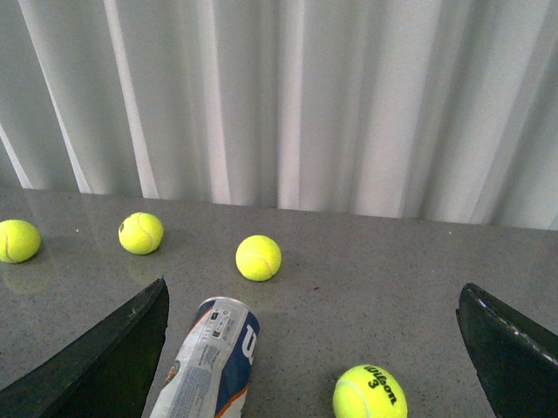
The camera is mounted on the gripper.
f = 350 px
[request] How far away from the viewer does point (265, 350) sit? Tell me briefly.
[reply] The camera sees point (265, 350) at a depth of 0.418 m.
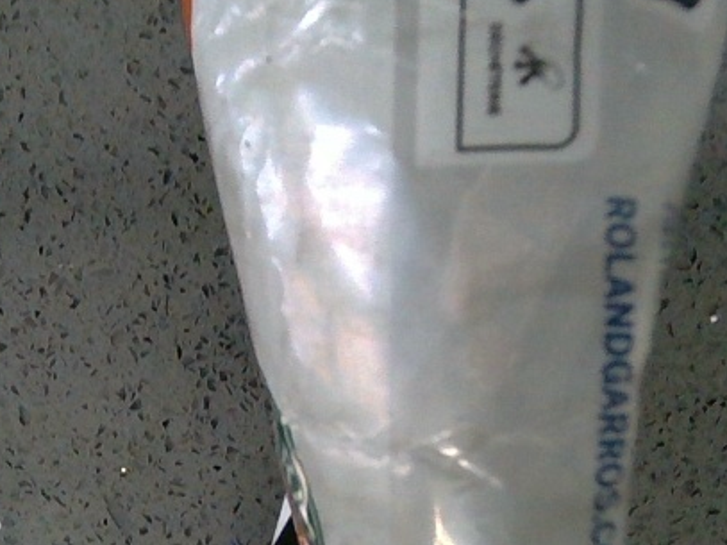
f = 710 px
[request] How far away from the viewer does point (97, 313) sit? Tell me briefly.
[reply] The camera sees point (97, 313) at a depth of 0.156 m.
